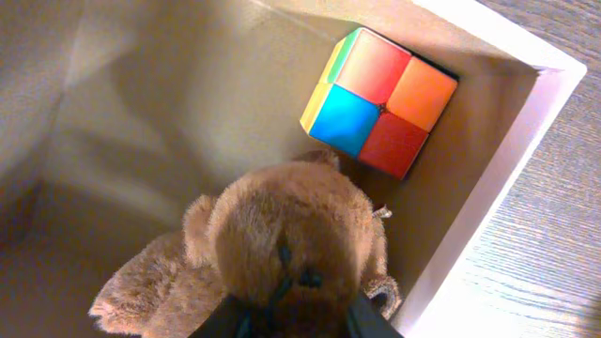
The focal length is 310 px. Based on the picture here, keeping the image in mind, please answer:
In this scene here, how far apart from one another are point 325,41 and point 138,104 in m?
0.113

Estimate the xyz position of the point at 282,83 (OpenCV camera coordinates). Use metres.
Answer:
(-0.009, -0.049, 0.177)

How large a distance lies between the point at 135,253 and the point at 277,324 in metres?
0.166

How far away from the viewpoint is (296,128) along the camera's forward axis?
184mm

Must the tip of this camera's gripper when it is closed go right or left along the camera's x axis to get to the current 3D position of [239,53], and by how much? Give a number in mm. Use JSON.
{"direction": "left", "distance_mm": 32}

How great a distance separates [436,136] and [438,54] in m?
0.034

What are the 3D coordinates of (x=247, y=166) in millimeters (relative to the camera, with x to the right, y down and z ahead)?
(-31, -1, 188)

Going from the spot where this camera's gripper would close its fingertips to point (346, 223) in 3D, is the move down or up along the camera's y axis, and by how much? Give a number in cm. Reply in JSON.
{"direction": "up", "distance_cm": 2.0}

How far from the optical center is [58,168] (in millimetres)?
182

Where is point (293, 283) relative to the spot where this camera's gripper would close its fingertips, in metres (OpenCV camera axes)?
(-0.001, -0.008, -0.024)

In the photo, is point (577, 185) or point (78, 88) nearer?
point (78, 88)

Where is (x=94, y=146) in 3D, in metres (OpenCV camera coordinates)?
(-0.121, -0.013, 0.180)

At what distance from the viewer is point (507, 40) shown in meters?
0.084

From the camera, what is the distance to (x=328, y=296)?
0.070m

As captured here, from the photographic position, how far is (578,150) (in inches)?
7.82

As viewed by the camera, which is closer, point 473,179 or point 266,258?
point 266,258

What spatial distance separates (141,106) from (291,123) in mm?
88

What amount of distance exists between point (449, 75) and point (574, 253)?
0.631 ft

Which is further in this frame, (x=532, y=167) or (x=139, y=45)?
(x=532, y=167)

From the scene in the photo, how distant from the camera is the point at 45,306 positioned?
0.163 m

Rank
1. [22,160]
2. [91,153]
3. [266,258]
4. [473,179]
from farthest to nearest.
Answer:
[91,153]
[22,160]
[473,179]
[266,258]

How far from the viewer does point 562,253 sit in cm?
21.9

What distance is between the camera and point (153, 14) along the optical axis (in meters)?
0.163

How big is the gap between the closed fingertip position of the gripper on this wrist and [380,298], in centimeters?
3.1

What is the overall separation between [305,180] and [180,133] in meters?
0.120

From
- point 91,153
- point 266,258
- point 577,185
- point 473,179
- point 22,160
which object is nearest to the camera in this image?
point 266,258

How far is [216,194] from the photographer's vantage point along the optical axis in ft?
0.628
